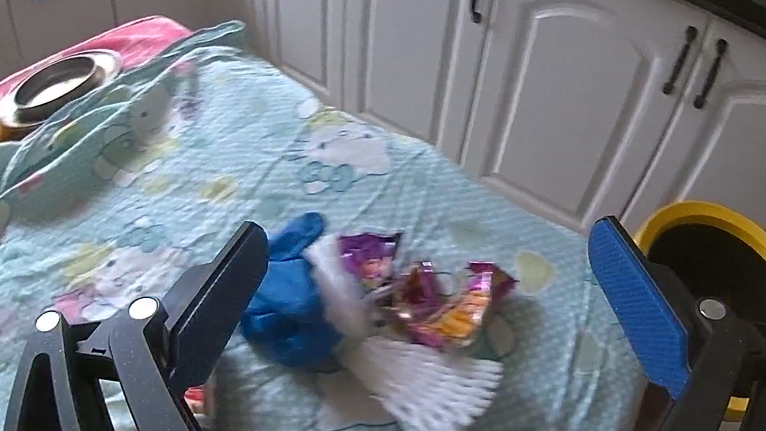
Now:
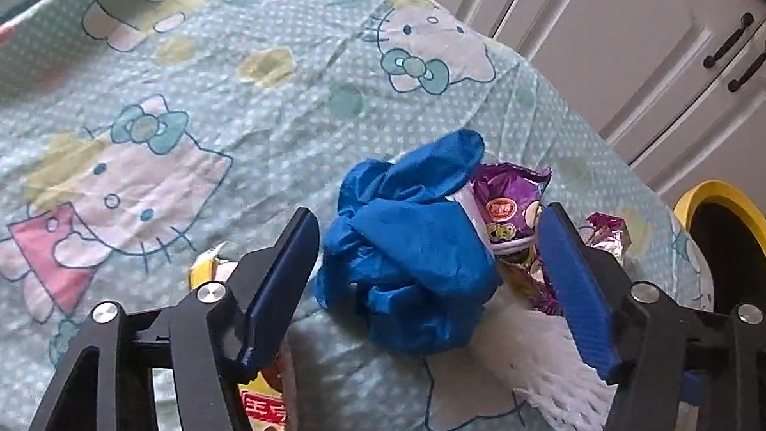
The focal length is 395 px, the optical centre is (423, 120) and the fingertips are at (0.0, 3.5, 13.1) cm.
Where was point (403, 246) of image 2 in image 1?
[268, 287]
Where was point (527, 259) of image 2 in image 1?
[394, 303]
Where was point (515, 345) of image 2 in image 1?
[371, 365]
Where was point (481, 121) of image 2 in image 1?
[377, 206]
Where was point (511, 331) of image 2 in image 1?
[368, 354]
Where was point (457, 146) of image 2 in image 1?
[303, 223]
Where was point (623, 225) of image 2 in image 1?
[493, 268]
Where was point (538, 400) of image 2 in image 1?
[389, 407]
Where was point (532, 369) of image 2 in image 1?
[382, 382]
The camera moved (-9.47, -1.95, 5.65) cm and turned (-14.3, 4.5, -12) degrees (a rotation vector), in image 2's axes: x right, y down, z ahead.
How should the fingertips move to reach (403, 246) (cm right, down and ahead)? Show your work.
Match in image 1: (268, 287)
Lens distortion: too large to triangulate
Depth by eye ~ 11.5 cm
Right of the camera = (x - centre x) * depth / focal length = (403 - 423) * 11.5 / 395 = -0.6 cm
Down from the camera = (y - centre y) * depth / focal length = (246 - 120) * 11.5 / 395 = 3.7 cm
Offset = (right, down, depth) - fingertips = (-0.6, 3.7, 11.5) - (0.0, 3.5, 13.1) = (-0.6, 0.2, -1.6) cm
Would the fingertips close on that exact spot? yes
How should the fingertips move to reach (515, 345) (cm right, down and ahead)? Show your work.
Match in image 1: (371, 365)
Lens distortion: too large to triangulate
Depth by eye ~ 12.9 cm
Right of the camera ~ 3.5 cm
Down from the camera ~ 8.5 cm
Offset = (right, down, depth) - fingertips = (3.5, 8.5, 12.9) - (0.0, 3.5, 13.1) = (3.5, 5.0, -0.2) cm
Would the fingertips close on that exact spot? no
